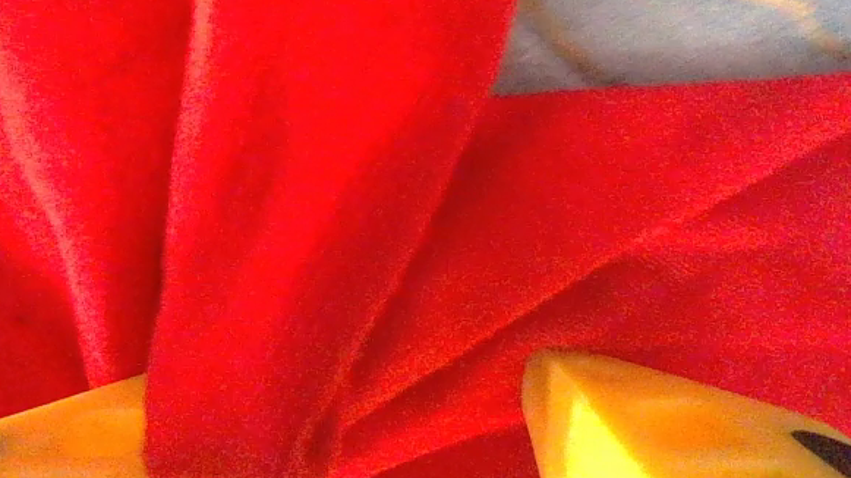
Question: the move, not forward, that aims the claw at the red t-shirt near (355, 98)?
[1] left: 0 cm, up: 5 cm [2] left: 0 cm, down: 5 cm
Answer: 1

Question: How far away from the viewer does the red t-shirt near (355, 98) sit?
[1] 3 cm [2] 2 cm [3] 5 cm [4] 7 cm
Answer: 4

